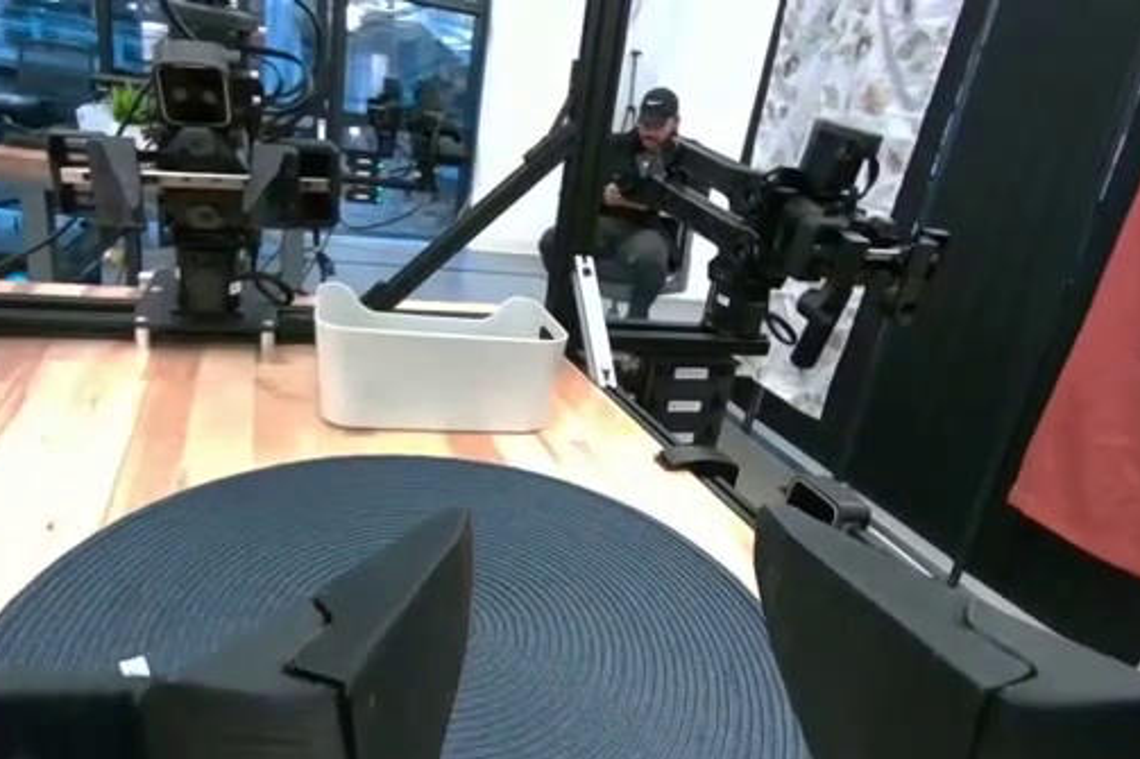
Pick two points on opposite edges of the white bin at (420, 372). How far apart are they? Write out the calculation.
Real size ≈ 18.3 cm
Edge pixels: (319, 352), (558, 372)
Apparent size = √((558 - 319)² + (372 - 352)²) = 240 px
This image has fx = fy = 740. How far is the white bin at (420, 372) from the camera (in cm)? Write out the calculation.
Distance = focal length · real size / apparent size = 740 · 18.3 / 240 = 56.4 cm
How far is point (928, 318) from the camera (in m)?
2.249
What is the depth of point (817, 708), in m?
0.087
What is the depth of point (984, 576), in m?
2.101
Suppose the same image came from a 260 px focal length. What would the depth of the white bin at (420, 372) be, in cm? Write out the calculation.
Distance = focal length · real size / apparent size = 260 · 18.3 / 240 = 19.8 cm
